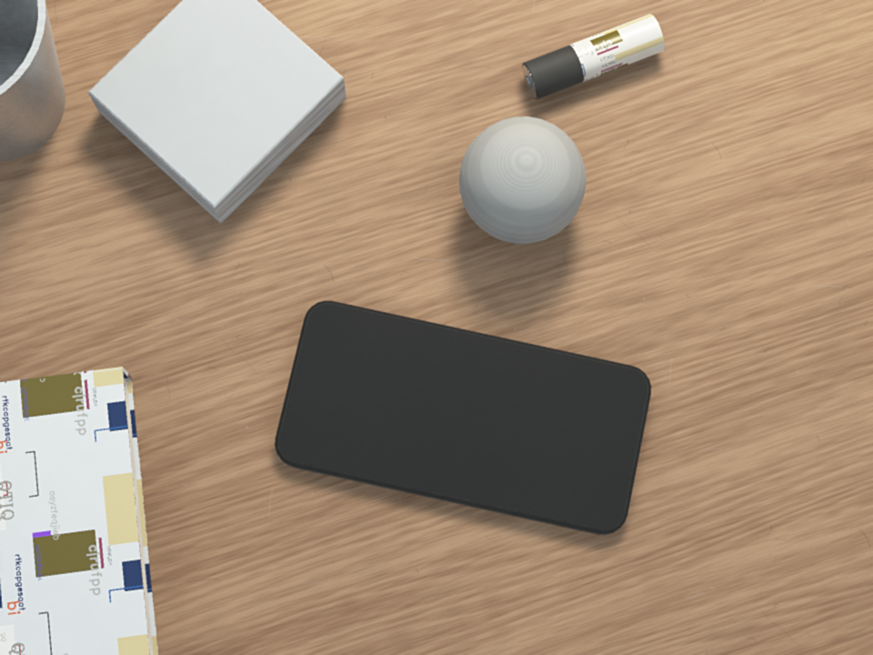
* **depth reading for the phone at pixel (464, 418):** 737 mm
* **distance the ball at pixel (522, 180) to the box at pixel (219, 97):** 146 mm
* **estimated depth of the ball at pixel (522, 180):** 712 mm
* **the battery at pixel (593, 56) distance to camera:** 764 mm
